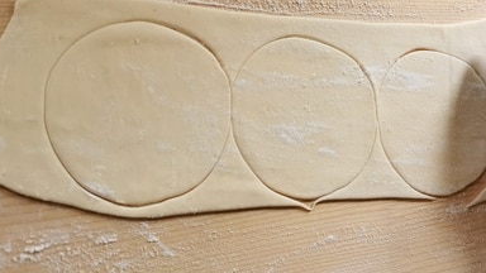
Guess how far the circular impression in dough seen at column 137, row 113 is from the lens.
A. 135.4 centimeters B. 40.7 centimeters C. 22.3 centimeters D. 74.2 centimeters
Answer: B
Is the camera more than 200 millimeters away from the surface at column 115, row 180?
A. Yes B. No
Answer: A
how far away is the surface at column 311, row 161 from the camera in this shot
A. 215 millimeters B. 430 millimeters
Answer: B
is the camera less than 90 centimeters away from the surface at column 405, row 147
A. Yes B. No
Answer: A
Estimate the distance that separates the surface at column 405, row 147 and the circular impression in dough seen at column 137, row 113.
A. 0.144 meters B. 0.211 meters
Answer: A
